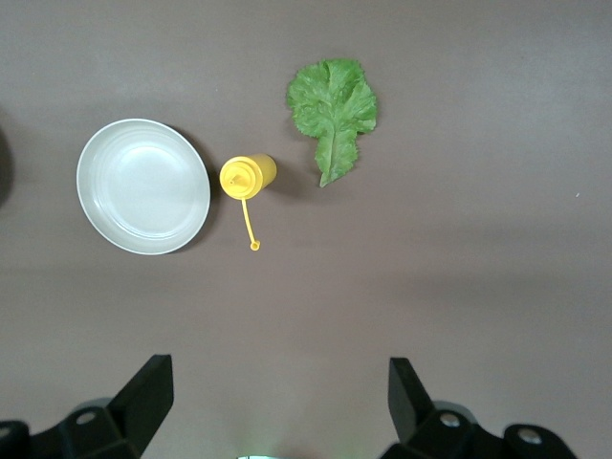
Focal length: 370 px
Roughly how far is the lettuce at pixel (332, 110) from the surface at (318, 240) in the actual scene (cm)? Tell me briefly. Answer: Between the lettuce at pixel (332, 110) and the surface at (318, 240), the distance is 18.7 centimetres.
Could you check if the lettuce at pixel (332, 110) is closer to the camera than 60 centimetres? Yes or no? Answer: yes
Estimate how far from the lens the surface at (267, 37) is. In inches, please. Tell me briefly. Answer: The camera is separated from the surface at (267, 37) by 19.5 inches.
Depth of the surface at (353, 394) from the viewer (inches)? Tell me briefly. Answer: The surface at (353, 394) has a depth from the camera of 24.3 inches.
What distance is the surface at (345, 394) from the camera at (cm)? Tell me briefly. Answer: Seen from the camera, the surface at (345, 394) lies at a depth of 61.9 centimetres.
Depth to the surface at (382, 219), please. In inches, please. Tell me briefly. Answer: The surface at (382, 219) has a depth from the camera of 21.4 inches.
